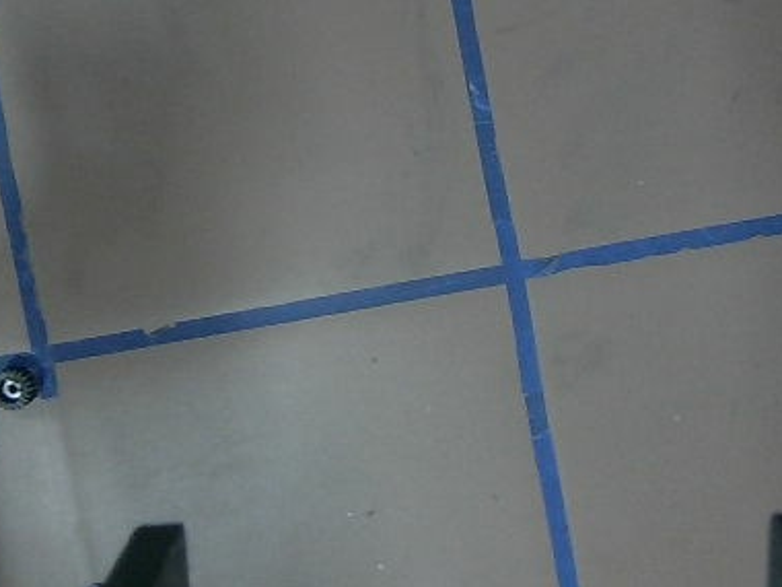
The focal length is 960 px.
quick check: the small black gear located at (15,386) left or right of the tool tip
left
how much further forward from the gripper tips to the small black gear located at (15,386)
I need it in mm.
about 321 millimeters
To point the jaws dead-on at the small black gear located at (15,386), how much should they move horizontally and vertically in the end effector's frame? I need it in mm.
left: 210 millimeters and down: 75 millimeters
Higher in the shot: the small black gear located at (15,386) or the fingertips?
the small black gear located at (15,386)
